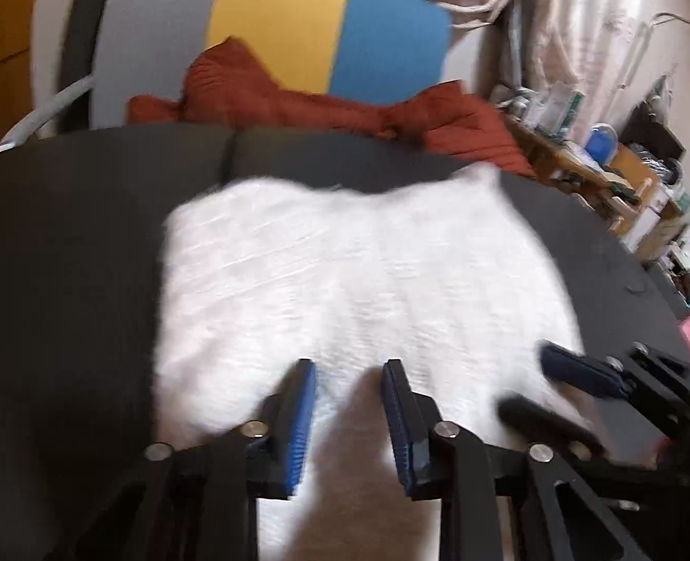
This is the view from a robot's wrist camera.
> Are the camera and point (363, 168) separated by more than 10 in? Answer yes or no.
Yes.
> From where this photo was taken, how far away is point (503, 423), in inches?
4.8
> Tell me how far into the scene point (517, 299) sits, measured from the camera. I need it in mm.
165
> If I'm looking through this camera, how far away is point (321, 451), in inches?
4.0
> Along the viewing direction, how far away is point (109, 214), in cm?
22.5
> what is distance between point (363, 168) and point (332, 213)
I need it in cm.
23.3
